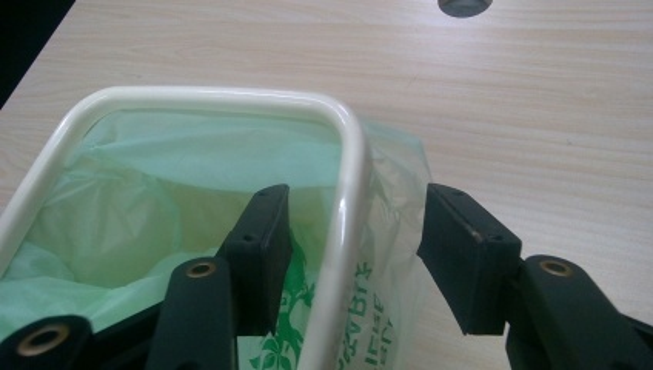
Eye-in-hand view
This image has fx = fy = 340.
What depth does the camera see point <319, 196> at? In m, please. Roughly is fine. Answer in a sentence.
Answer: From the viewpoint of this photo, point <319, 196> is 0.13 m away.
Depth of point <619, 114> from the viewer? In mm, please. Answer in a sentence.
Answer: Point <619, 114> lies at roughly 245 mm from the camera.
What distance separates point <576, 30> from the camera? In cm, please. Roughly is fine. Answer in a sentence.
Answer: The distance between the lens and point <576, 30> is 28 cm.
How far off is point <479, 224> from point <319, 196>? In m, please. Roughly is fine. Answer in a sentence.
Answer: The real-world distance between point <319, 196> and point <479, 224> is approximately 0.07 m.
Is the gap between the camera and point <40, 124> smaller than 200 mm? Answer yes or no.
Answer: no
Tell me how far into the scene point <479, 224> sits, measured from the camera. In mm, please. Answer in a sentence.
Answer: The z-distance from the camera to point <479, 224> is 77 mm.
